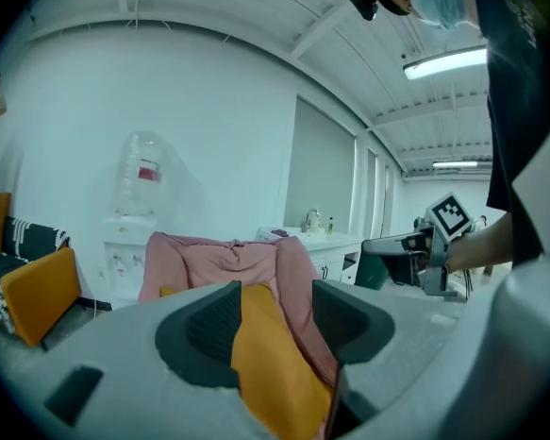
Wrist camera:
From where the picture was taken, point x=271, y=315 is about 41 cm away.
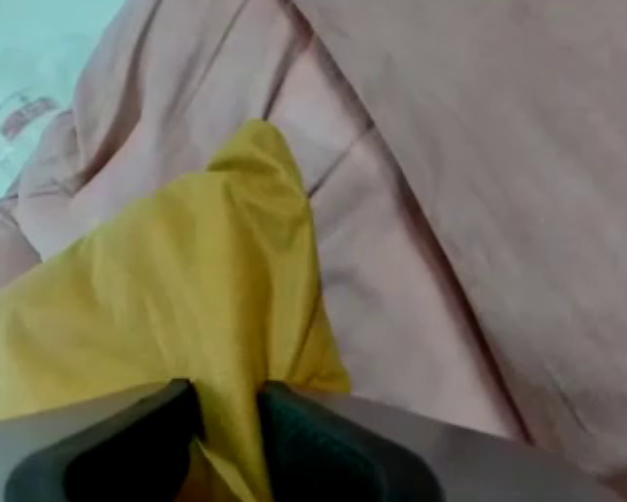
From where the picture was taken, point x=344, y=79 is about 15 cm away.
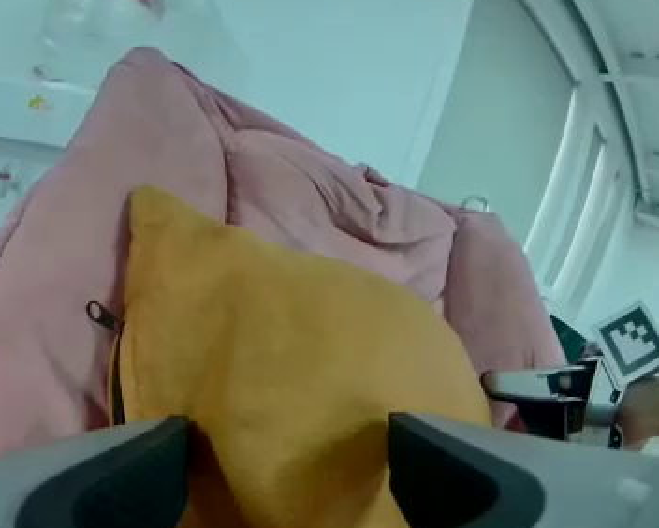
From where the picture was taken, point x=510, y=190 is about 173 cm away.
